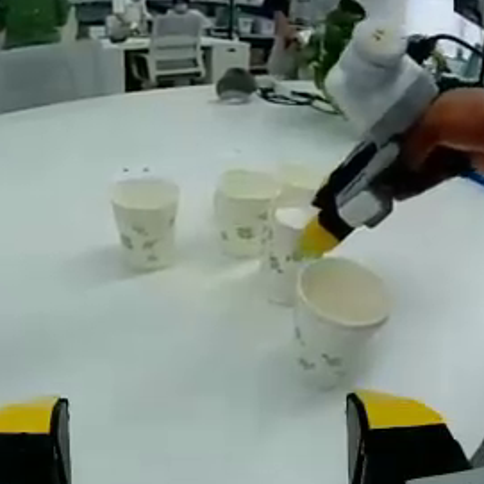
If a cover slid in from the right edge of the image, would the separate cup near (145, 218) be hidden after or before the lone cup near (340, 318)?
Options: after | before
after
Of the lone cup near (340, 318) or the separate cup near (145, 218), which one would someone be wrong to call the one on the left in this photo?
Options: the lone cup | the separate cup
the lone cup
